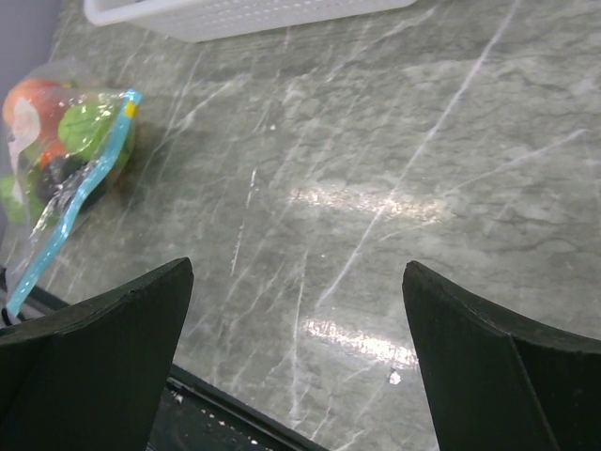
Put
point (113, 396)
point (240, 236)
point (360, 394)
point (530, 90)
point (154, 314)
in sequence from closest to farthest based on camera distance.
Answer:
1. point (113, 396)
2. point (154, 314)
3. point (530, 90)
4. point (360, 394)
5. point (240, 236)

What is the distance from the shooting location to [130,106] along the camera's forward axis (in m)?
0.34

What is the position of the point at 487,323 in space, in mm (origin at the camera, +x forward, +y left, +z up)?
(84, -41, -23)

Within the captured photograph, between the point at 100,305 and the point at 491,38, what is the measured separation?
30.0 centimetres

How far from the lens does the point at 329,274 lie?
306 mm

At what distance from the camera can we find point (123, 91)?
0.35 meters

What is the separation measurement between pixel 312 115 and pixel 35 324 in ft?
0.95

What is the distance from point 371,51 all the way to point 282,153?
118 mm

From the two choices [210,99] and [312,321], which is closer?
[312,321]

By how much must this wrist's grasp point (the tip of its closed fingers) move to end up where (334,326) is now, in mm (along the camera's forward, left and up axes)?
(148, -27, -65)

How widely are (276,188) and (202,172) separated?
10.2 cm

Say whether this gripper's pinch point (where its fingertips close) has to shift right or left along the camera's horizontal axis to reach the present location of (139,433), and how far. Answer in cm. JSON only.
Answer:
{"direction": "left", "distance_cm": 4.4}

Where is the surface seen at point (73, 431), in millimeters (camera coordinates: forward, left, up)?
(78, 50, -45)

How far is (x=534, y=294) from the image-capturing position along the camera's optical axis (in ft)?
0.76

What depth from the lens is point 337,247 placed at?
30.6 cm

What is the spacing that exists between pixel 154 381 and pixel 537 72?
0.29 metres

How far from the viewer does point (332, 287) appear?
303mm

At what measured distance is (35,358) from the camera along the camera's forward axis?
0.07 meters

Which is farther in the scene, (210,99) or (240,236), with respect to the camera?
(210,99)

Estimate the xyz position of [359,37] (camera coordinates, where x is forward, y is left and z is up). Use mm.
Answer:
(324, -46, 165)

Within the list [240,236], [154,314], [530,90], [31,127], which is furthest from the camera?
[31,127]

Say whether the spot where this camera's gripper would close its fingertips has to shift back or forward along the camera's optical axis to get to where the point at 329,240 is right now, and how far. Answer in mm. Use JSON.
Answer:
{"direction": "forward", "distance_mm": 162}

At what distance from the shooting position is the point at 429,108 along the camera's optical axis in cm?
28.4

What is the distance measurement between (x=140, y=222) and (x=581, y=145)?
1.411ft

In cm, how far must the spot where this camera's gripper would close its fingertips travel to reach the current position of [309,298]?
16.9

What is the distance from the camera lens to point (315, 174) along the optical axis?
327 millimetres
